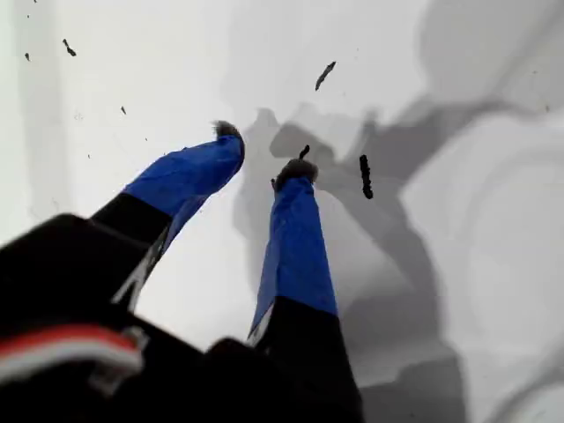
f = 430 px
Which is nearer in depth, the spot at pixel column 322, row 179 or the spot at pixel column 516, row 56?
The spot at pixel column 516, row 56.
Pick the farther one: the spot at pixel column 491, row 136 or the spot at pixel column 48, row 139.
The spot at pixel column 48, row 139.
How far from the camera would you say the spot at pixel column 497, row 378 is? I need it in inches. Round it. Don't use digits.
Seven inches.
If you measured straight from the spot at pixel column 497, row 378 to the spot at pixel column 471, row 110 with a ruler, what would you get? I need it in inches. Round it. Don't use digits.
Four inches.
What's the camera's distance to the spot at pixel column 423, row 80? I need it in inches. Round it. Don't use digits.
Six inches.
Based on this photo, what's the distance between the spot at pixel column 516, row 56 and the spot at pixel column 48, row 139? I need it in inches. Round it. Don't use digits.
Ten inches.
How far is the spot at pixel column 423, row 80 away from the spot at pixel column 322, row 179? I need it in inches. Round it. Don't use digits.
Two inches.
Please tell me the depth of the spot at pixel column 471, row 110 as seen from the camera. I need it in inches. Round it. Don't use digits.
Six inches.
